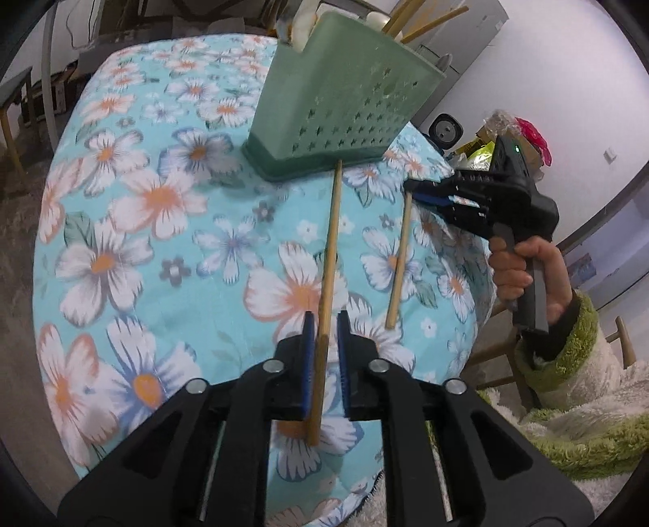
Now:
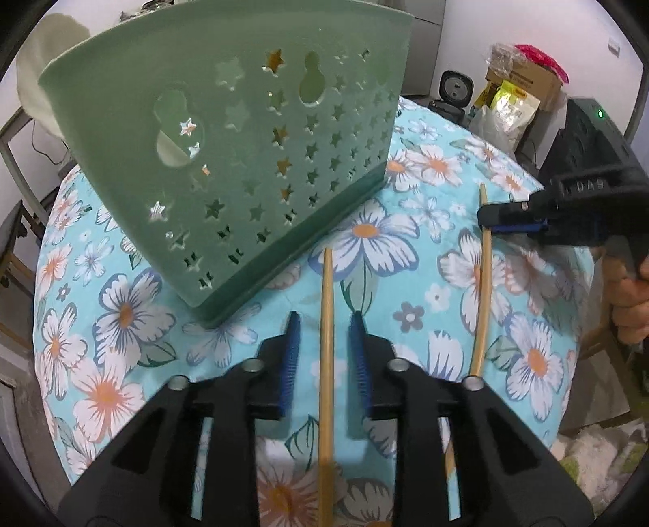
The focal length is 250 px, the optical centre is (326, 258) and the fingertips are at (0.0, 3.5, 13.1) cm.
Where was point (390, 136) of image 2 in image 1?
[398, 132]
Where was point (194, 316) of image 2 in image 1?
[257, 171]
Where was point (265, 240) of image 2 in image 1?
[325, 147]
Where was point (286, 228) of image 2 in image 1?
[335, 148]
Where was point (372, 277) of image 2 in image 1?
[371, 194]
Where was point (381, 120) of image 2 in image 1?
[399, 121]
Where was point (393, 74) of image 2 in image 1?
[418, 101]
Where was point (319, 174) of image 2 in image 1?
[363, 130]
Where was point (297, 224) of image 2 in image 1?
[340, 150]
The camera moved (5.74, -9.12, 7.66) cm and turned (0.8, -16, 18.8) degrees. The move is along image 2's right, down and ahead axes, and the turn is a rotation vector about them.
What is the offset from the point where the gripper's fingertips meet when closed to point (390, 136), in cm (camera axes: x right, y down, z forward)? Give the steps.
Match in image 1: (398, 132)
Lens distortion: too large to triangulate
Estimated depth: about 16.8 cm
Right of the camera: about 4.8 cm
Down from the camera: about -9.2 cm
Offset = (right, down, depth) - fingertips = (4.8, -9.2, 16.8) - (0.0, 3.5, 13.1) = (4.8, -12.7, 3.7) cm
Is that point where the fingertips would close? no
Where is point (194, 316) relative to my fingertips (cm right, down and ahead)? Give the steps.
Match in image 1: (257, 171)
Lens distortion: too large to triangulate
Estimated depth: about 12.8 cm
Right of the camera: about -7.7 cm
Down from the camera: about 3.4 cm
Offset = (right, down, depth) - fingertips = (-7.7, 3.4, 12.8) - (0.0, 3.5, 13.1) = (-7.7, -0.1, -0.3) cm
Is that point where the fingertips would close? no
